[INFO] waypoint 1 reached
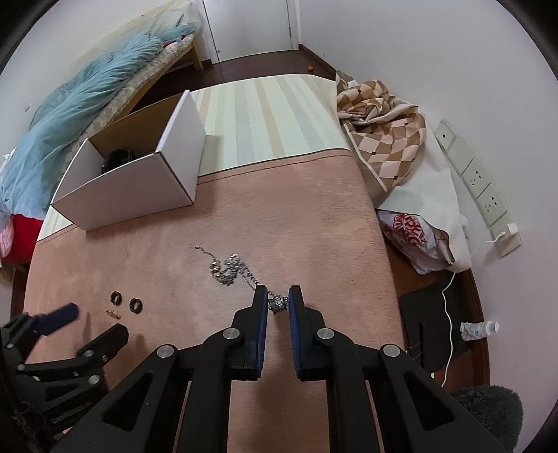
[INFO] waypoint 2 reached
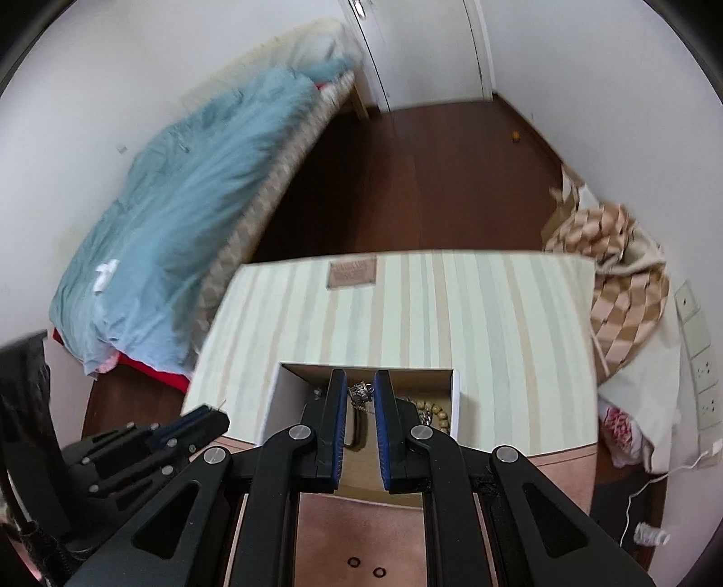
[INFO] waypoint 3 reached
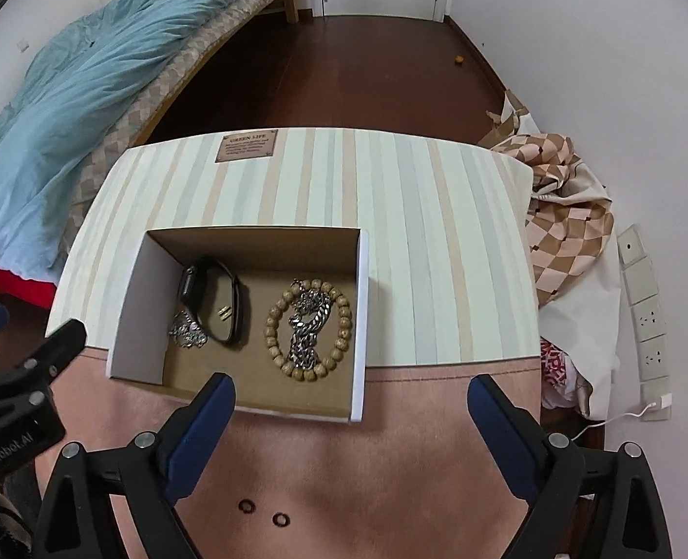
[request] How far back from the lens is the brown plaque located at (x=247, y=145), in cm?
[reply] 32.7 cm
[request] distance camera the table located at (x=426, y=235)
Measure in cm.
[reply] 27.1 cm
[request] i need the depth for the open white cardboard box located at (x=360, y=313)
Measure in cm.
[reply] 17.1 cm
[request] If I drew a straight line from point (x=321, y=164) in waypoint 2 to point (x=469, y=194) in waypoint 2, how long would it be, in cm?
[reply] 97.0 cm
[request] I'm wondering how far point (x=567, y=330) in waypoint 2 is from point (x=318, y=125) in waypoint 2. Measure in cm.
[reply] 113.7 cm
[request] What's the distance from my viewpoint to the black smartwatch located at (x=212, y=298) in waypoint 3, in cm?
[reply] 25.0 cm
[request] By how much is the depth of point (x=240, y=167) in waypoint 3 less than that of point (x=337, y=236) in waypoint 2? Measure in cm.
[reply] 83.2 cm
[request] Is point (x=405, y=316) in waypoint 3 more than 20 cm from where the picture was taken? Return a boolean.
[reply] True
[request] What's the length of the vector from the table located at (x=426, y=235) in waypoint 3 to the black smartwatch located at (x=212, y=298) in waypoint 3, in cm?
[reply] 20.4 cm
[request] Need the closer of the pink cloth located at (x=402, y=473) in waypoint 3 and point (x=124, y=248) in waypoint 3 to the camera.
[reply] The pink cloth located at (x=402, y=473) in waypoint 3
